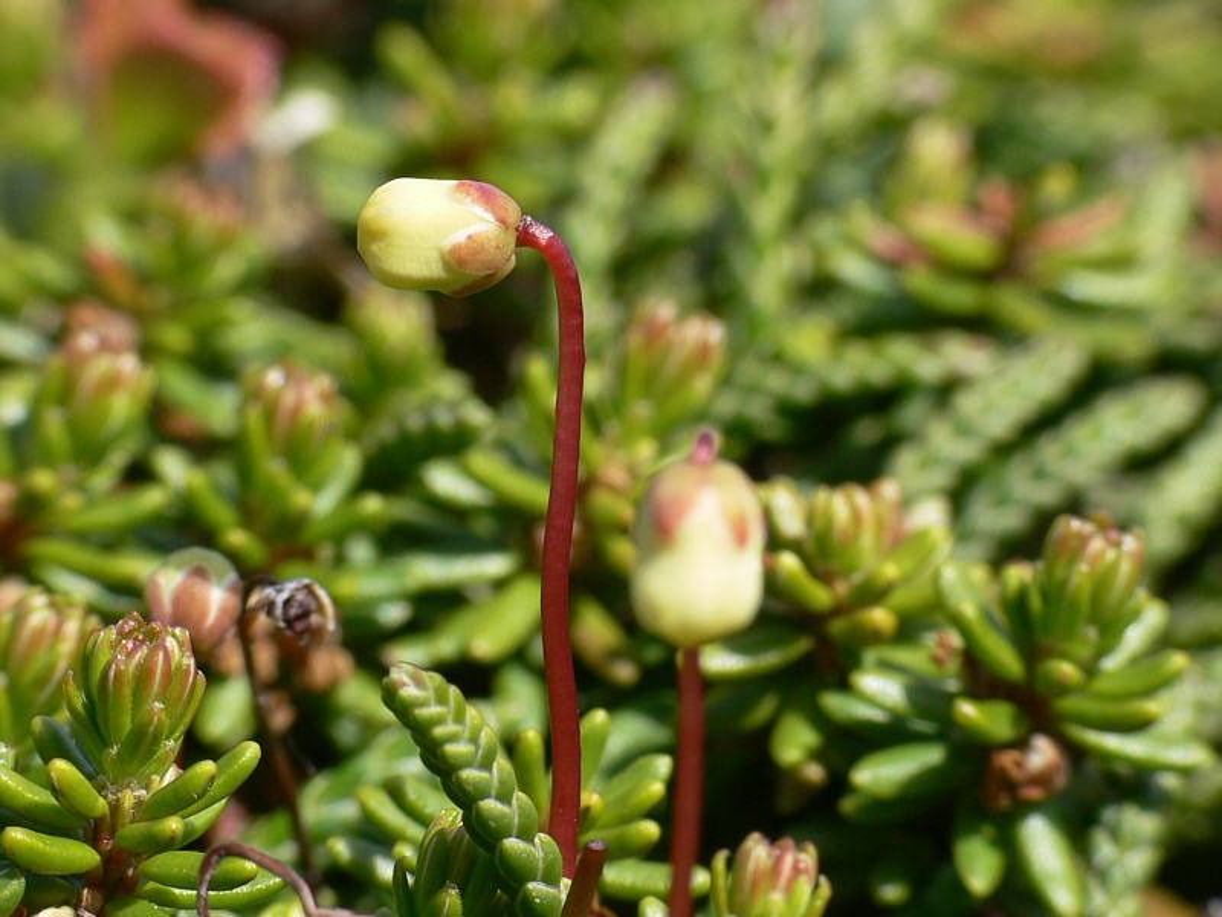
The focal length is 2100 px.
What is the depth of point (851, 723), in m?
0.071
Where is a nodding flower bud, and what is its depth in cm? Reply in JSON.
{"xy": [698, 550], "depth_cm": 5.9}
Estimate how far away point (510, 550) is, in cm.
7.8
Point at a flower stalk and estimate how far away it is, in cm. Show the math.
Pixel: (472, 265)
Edge pixels: (454, 185), (570, 876)
Apparent size = sqrt((570 - 454)**2 + (876 - 185)**2) = 701 px
Real size ~ 1.9 cm
Distance = focal length * real size / apparent size = 2100 * 1.9 / 701 = 5.7 cm
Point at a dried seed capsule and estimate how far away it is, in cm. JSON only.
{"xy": [295, 609], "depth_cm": 6.6}
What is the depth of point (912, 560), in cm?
7.2
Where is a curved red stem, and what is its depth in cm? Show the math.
Pixel: (564, 538)
Edge pixels: (546, 226), (564, 873)
Apparent size = sqrt((564 - 546)**2 + (873 - 226)**2) = 647 px
Real size ~ 1.9 cm
Distance = focal length * real size / apparent size = 2100 * 1.9 / 647 = 6.2 cm
